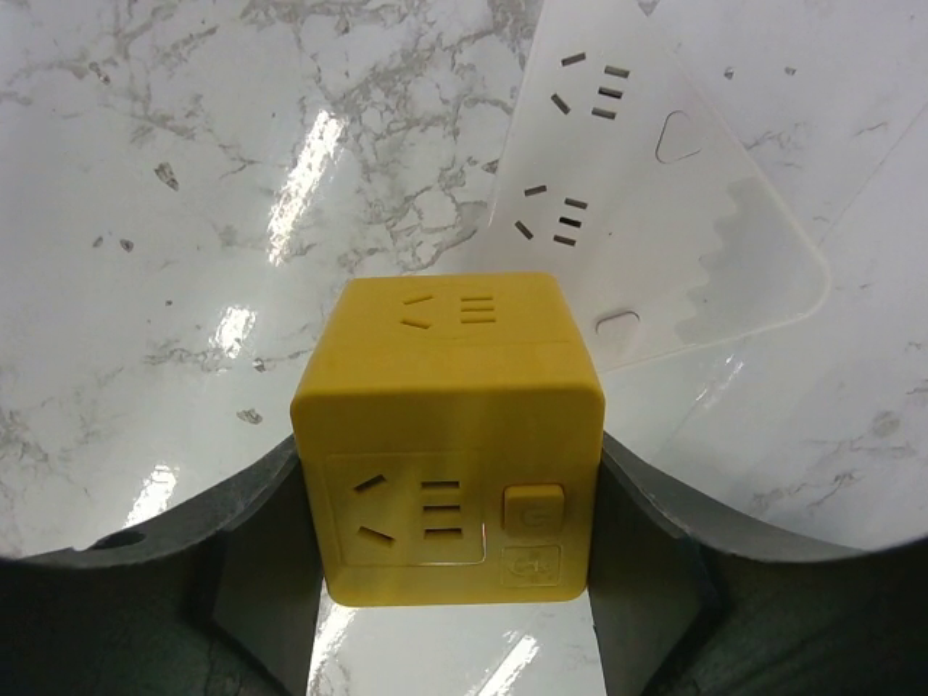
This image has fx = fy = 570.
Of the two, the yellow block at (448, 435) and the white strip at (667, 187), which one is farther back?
the white strip

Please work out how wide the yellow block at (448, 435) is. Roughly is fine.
2 inches

